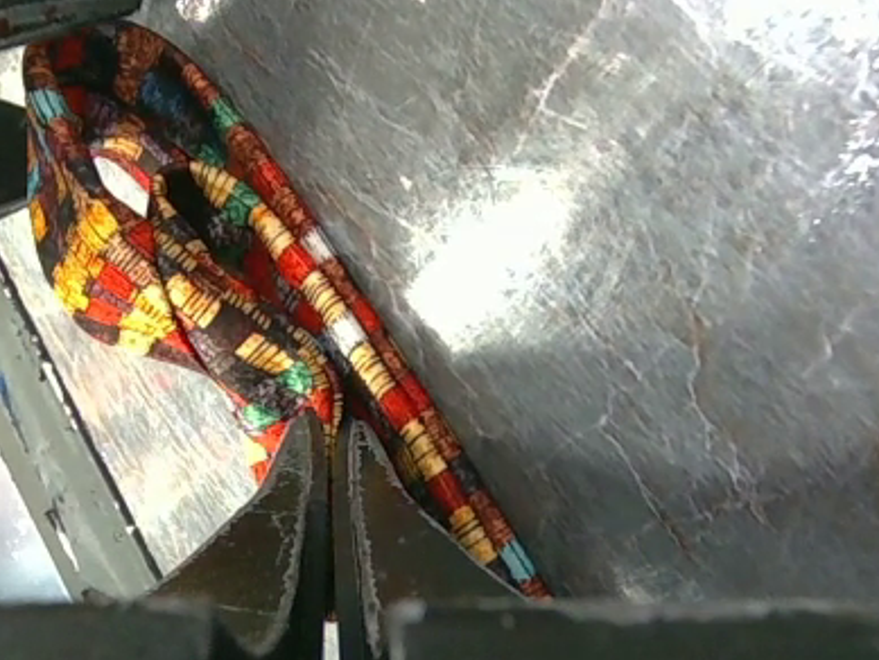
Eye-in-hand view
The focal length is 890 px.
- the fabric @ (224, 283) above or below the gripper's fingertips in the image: Above.
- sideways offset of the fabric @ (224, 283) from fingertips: Left 2 centimetres.
